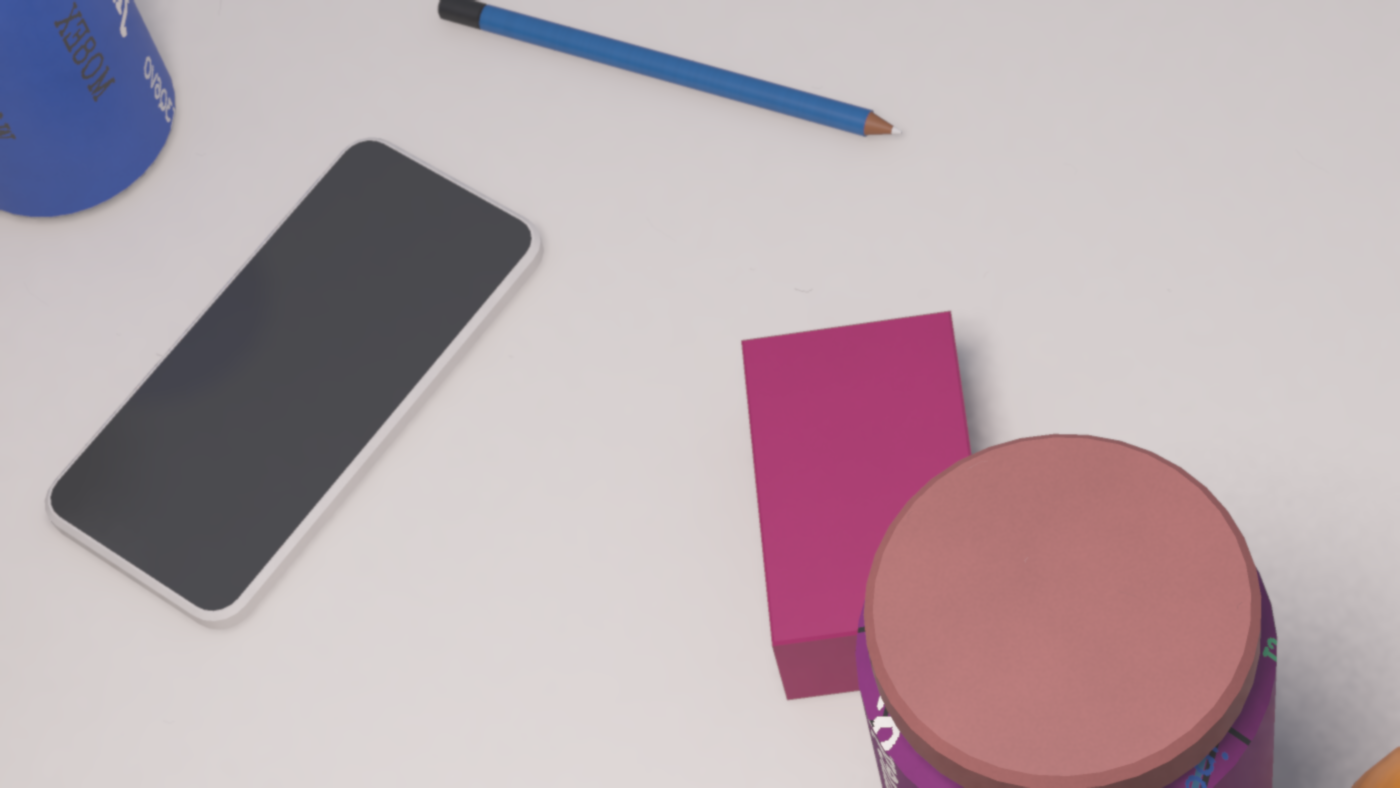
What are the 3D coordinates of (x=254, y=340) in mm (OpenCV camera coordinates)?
(-120, -14, 864)

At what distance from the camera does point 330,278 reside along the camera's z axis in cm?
87.0

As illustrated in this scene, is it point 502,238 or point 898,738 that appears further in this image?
point 502,238

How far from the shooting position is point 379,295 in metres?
0.865

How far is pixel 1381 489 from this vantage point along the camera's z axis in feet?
2.637

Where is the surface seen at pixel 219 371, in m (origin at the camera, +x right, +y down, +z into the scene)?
(-0.129, -0.006, 0.860)

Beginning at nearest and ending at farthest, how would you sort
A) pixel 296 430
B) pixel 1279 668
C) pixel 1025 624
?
1. pixel 1025 624
2. pixel 1279 668
3. pixel 296 430

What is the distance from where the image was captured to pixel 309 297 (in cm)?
86.8

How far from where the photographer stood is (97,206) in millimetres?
898

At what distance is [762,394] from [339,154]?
160 mm

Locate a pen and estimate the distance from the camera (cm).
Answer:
(666, 67), 89.1 cm

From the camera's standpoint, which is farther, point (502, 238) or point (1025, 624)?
point (502, 238)

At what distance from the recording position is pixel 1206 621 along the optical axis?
62.4 cm

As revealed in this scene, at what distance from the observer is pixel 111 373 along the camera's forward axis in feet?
2.870

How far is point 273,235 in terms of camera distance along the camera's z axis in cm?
88.0

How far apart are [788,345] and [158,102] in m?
0.206

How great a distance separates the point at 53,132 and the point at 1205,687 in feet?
1.281

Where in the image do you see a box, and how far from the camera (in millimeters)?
(842,472), 790 millimeters

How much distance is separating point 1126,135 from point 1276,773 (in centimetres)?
19.0
